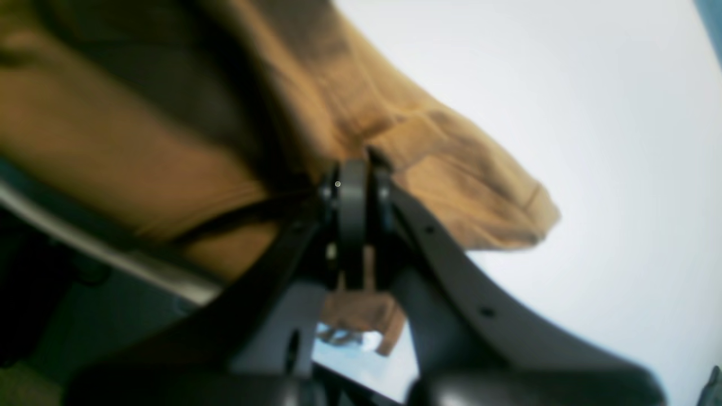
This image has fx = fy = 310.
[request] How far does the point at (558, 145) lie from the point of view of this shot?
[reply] 269 millimetres
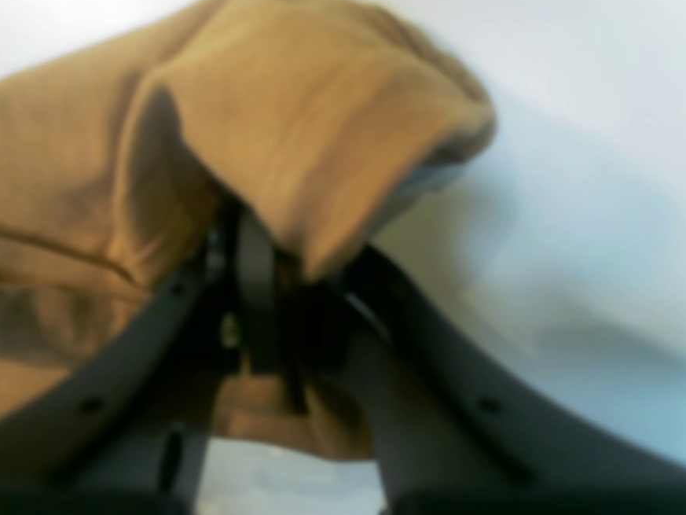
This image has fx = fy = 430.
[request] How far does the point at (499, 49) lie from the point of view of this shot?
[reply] 114 millimetres
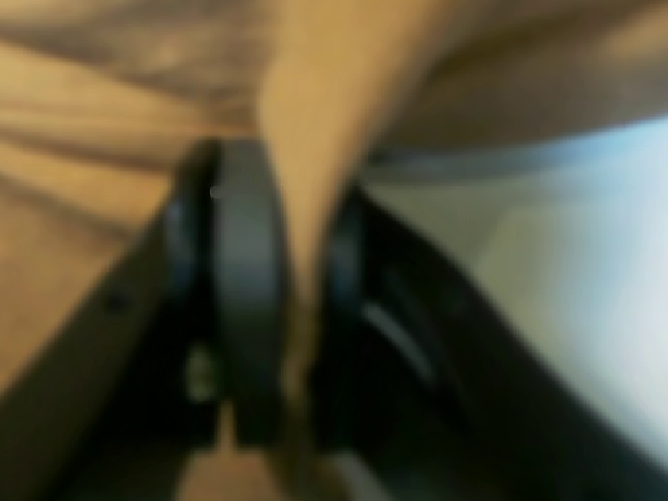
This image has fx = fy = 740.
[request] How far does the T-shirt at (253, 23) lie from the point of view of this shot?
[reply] 111 millimetres
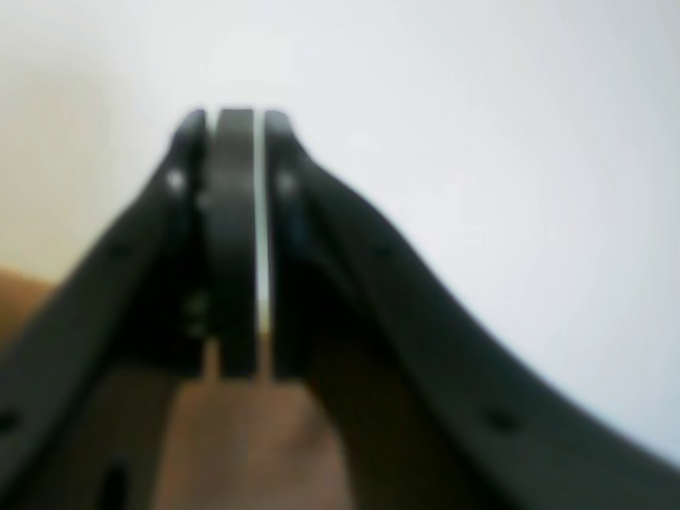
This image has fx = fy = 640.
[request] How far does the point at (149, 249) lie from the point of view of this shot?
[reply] 80 millimetres
